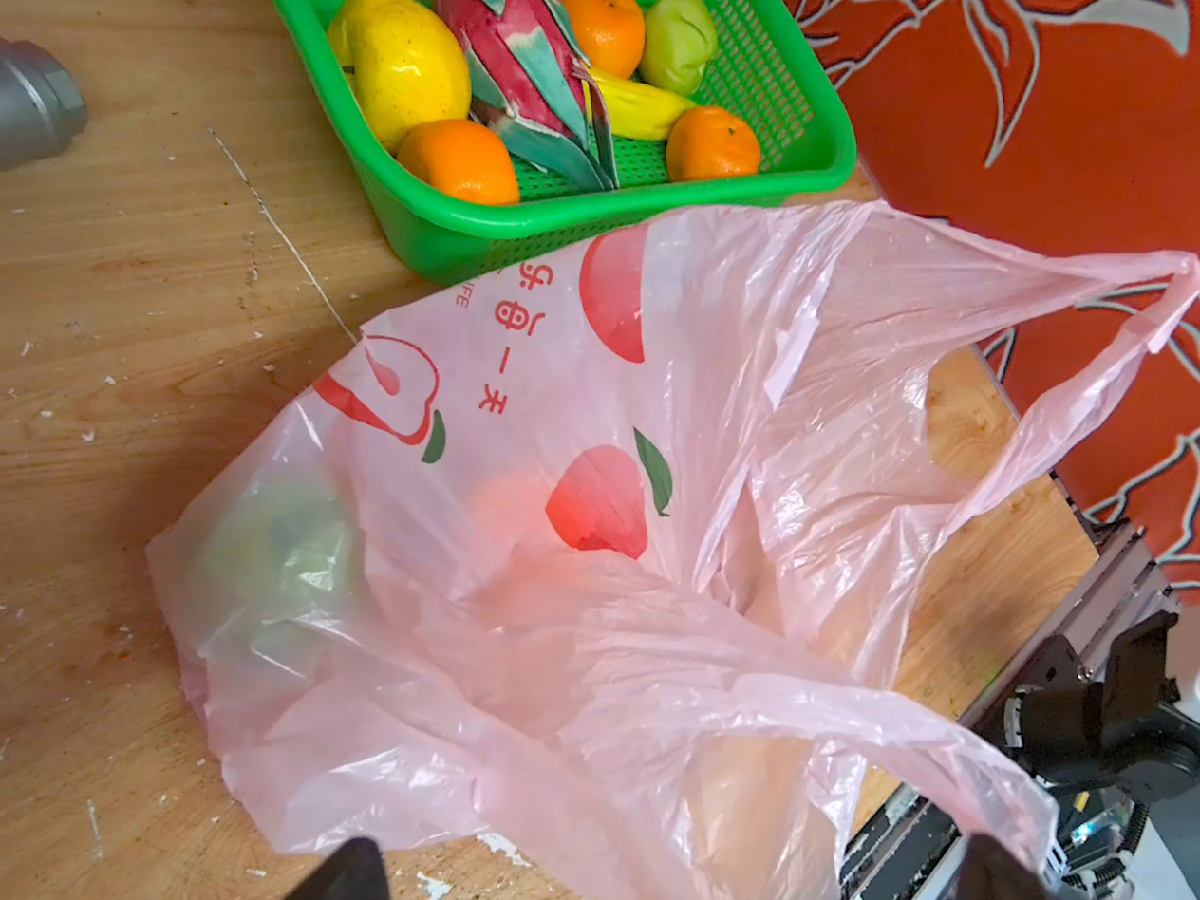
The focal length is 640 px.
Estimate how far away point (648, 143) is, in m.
0.519
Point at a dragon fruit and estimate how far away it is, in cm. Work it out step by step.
Pixel: (520, 67)
Edges: (473, 97), (581, 51)
Size in the image = √((581 − 473)² + (97 − 51)²) = 117 px
Actual size ≈ 7.4 cm
Distance = focal length × actual size ÷ size in the image = 640 × 7.4 ÷ 117 = 40.5 cm
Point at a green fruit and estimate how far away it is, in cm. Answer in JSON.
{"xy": [283, 558], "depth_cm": 24.3}
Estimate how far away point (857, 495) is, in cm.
31.7
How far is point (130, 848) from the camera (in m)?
0.248
